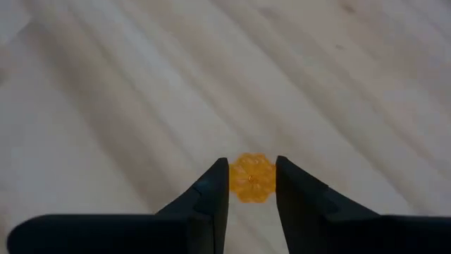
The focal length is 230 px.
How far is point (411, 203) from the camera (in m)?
0.150
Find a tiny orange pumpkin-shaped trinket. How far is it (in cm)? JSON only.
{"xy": [252, 170], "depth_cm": 10.5}
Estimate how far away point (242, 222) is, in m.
0.166
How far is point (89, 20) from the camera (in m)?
0.200
